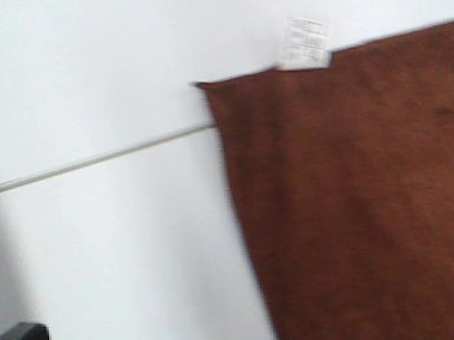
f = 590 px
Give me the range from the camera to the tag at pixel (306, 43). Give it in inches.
14.2 in.
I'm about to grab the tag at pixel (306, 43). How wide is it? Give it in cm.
2.8 cm.
